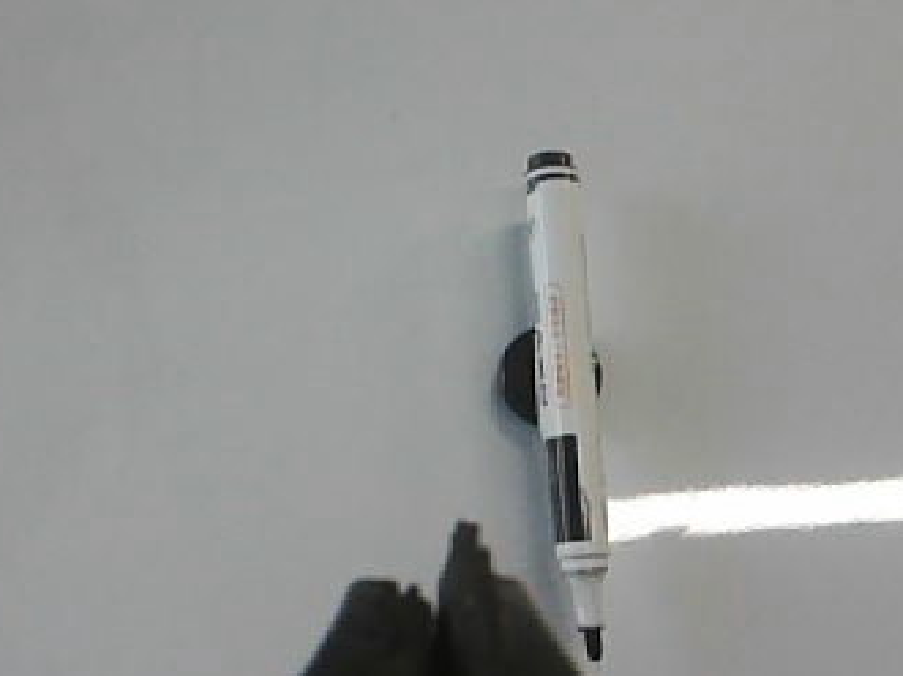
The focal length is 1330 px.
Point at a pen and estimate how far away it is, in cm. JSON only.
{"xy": [568, 391], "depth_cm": 35.6}
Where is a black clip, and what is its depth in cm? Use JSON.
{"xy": [514, 380], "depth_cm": 37.9}
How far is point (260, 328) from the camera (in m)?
0.387
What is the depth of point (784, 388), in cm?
38.1
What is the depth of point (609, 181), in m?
0.395
